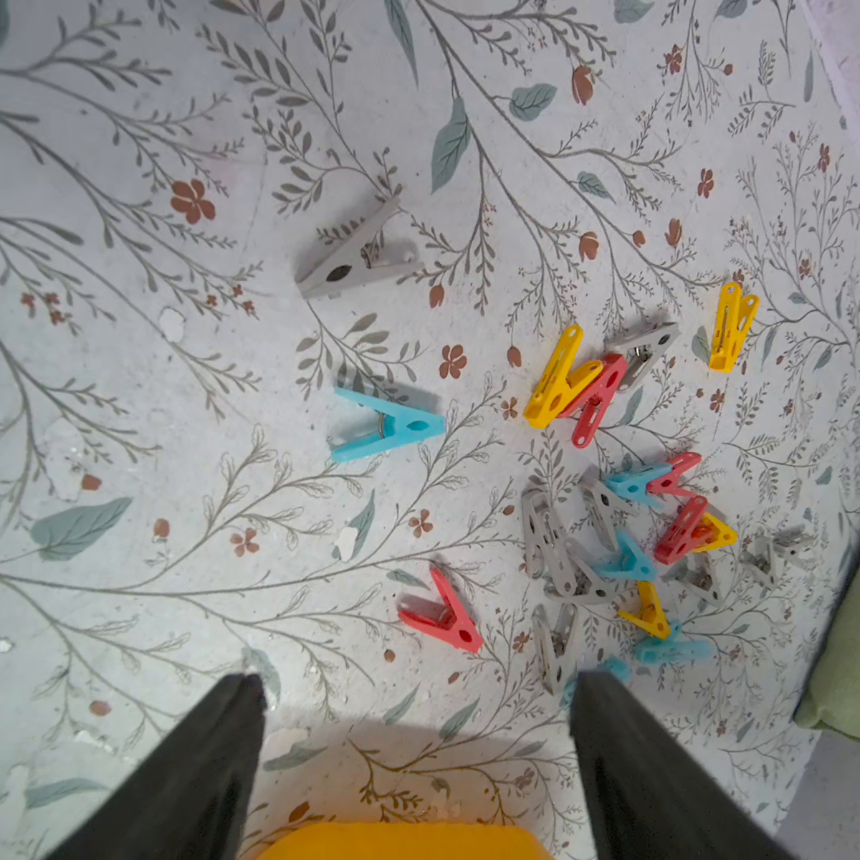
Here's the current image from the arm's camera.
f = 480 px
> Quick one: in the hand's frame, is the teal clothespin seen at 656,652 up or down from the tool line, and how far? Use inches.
Down 8.5 inches.
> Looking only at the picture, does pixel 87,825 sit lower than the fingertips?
Yes.
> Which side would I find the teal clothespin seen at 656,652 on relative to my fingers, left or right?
Right.
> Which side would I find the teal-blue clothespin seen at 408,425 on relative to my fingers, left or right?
Left.
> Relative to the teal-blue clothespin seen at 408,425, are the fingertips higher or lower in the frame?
Lower.
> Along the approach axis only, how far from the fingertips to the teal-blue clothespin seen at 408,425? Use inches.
5.5 inches.
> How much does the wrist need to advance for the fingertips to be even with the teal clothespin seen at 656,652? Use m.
0.186 meters.
